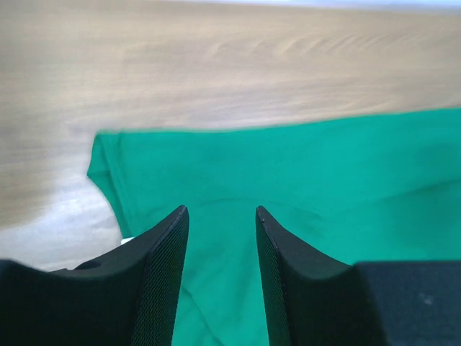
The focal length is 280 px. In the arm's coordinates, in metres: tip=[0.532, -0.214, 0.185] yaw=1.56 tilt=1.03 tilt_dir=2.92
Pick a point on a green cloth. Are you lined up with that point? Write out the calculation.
Green cloth: at (365, 187)
Going straight down, the gripper lands at: (178, 211)
Gap right in the picture ≈ 0.235 m
Gap up in the picture ≈ 0.031 m
Picture right, in the arm's axes = (cos(yaw), sin(yaw)) = (cos(1.56), sin(1.56)) = (0.011, 1.000)
Picture up, in the arm's axes = (-sin(yaw), cos(yaw)) = (-1.000, 0.011)
Move = gap right × picture right + gap up × picture up = 0.235 × (0.011, 1.000) + 0.031 × (-1.000, 0.011) = (-0.028, 0.235) m
Target = tip + move = (0.532, -0.214) + (-0.028, 0.235) = (0.504, 0.021) m
Distance to move = √((-0.028)² + 0.235²) = 0.237 m
Lined up (within 0.02 m)? 0.237 ≥ 0.02, so no
